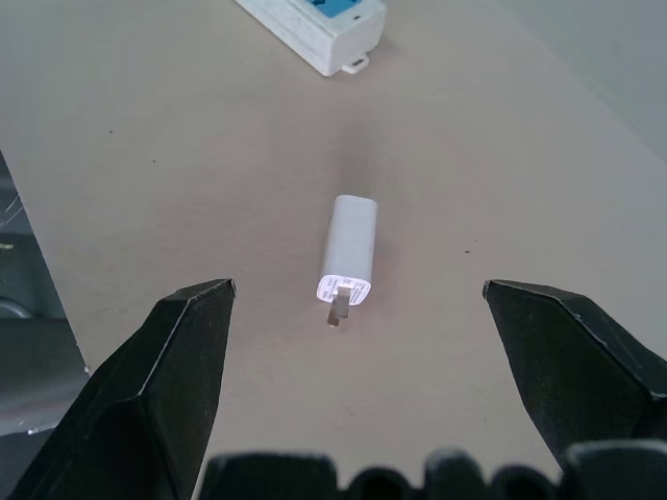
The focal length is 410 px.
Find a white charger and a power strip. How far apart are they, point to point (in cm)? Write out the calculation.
White charger: at (344, 286), depth ≈ 20.3 cm
Power strip: at (335, 33), depth ≈ 26.7 cm
Offset in the image plane ≈ 16.1 cm
Depth offset = 26.7 - 20.3 = 6.4 cm
Total distance = √(offset in the image plane² + depth offset²) = √(16.1² + 6.4²) = 17.3 cm
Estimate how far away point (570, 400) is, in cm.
7.0
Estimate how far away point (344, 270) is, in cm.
19.6
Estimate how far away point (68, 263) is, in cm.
21.2
